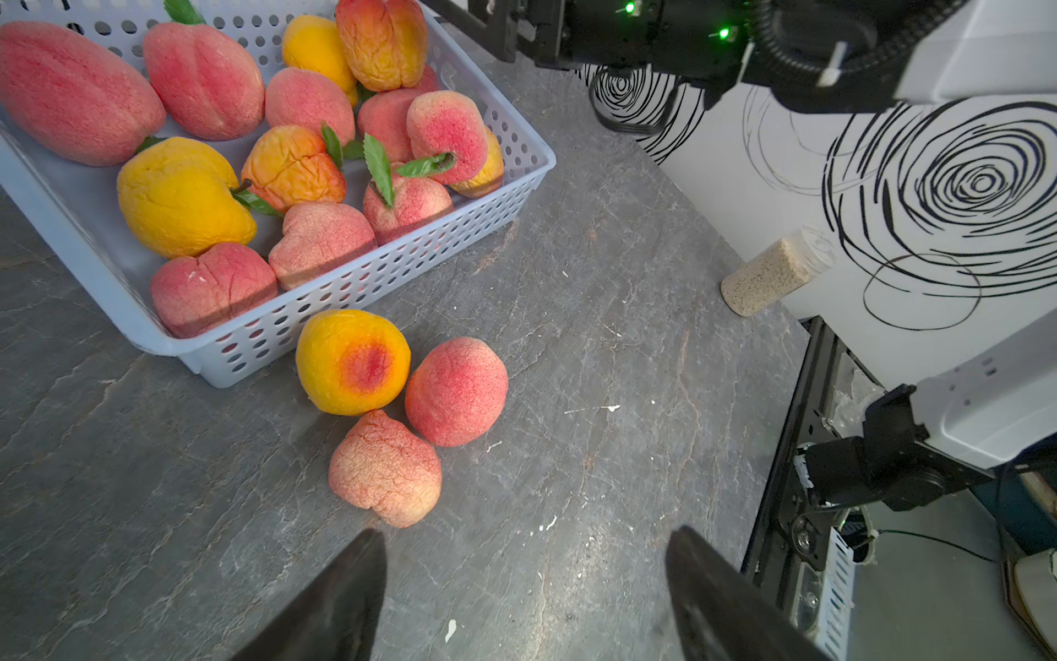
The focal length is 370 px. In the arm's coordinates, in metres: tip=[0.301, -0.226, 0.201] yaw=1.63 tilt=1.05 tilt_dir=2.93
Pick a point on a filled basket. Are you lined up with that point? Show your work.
Filled basket: at (289, 326)
Going straight down, the gripper lands at: (404, 556)
Offset right in the image ≈ -0.099 m
Offset up in the image ≈ 0.122 m
Image right, in the arm's axes = (cos(yaw), sin(yaw)) = (cos(1.63), sin(1.63)) = (-0.059, 0.998)
Image up, in the arm's axes = (-sin(yaw), cos(yaw)) = (-0.998, -0.059)
Move = offset right · image right + offset up · image up = -0.099 · (-0.059, 0.998) + 0.122 · (-0.998, -0.059) = (-0.116, -0.106) m
New position = tip + move = (0.301, -0.226) + (-0.116, -0.106) = (0.185, -0.332) m
Length of the move = √((-0.116)² + (-0.106)²) = 0.157 m
Lined up (within 0.02 m)? 0.157 ≥ 0.02, so no
